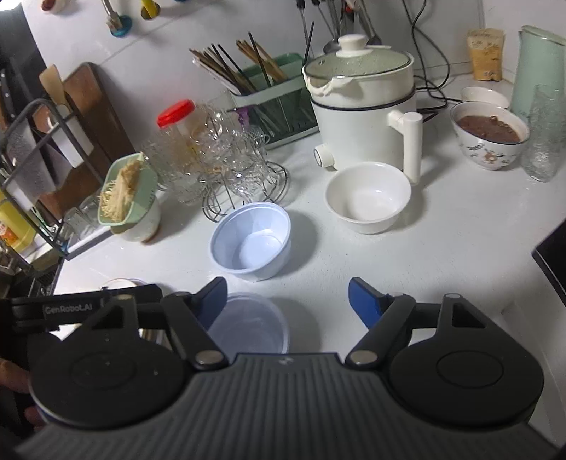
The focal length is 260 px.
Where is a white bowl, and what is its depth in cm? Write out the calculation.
Pixel: (368, 196)
Opposite edges: (347, 221), (390, 165)
Size in the image = √((390 - 347)² + (221 - 165)²) = 71 px
Real size ≈ 10.2 cm
Depth = focal length · real size / size in the image = 260 · 10.2 / 71 = 37.4 cm
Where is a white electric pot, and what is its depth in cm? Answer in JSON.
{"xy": [364, 109], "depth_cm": 31.7}
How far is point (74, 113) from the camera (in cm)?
38.5
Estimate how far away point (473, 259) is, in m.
0.267
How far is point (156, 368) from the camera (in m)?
0.047
